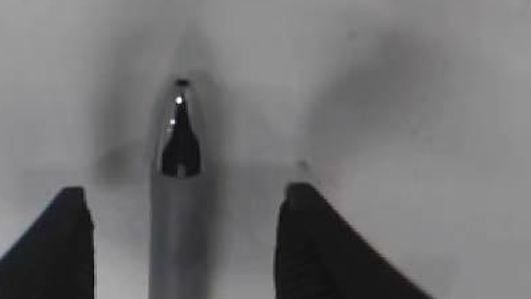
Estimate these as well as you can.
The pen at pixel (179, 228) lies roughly 0.4 centimetres from the fingertips.
